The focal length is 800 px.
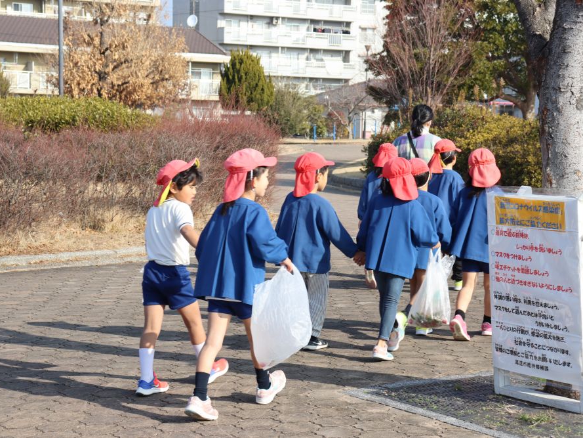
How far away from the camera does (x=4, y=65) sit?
45.2m

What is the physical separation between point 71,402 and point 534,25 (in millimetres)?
3934

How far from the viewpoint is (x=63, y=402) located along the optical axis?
5181 mm

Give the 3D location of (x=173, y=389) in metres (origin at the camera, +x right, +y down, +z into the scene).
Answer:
(-0.81, 1.16, 5.47)

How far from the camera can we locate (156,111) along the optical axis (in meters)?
34.4

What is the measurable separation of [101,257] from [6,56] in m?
39.0

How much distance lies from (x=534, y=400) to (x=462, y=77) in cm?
2407

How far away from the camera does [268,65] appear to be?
67.2 m

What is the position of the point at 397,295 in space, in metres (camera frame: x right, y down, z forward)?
(0.82, 0.59, 6.19)

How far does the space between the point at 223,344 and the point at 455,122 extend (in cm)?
1608

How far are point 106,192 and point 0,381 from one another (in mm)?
7351

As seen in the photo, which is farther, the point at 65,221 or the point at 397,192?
the point at 65,221

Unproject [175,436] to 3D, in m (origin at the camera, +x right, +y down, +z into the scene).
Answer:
(-0.66, 1.23, 4.55)

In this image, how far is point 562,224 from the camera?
15.4 feet

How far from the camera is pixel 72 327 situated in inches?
293

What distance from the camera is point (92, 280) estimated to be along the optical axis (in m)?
9.95

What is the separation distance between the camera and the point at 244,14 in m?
68.2

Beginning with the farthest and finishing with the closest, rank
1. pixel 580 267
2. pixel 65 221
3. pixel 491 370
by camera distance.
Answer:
pixel 65 221, pixel 491 370, pixel 580 267

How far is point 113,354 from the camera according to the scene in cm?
646

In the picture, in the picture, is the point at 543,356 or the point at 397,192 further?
the point at 397,192

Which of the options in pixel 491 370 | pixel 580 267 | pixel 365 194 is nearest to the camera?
pixel 580 267

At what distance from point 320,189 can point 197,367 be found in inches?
85.7
